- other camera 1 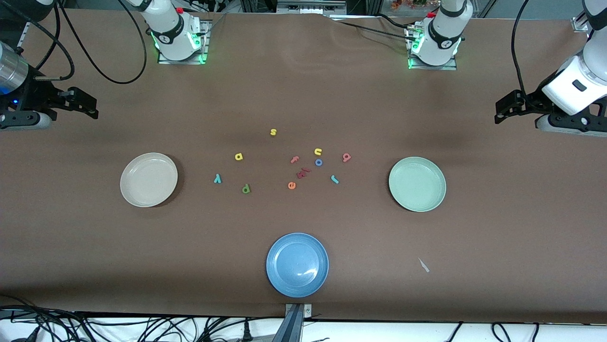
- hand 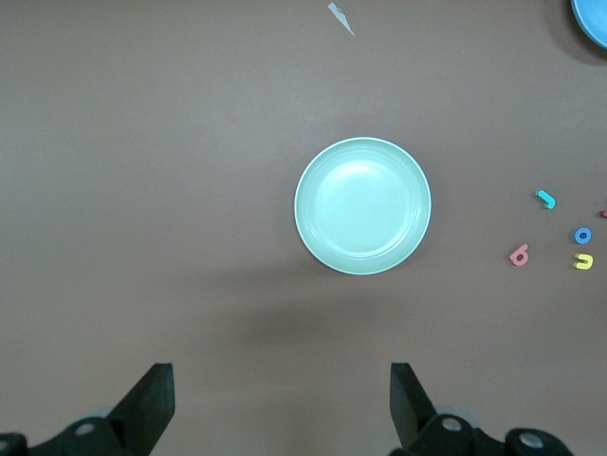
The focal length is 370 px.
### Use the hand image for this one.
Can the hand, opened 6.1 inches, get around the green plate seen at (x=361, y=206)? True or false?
false

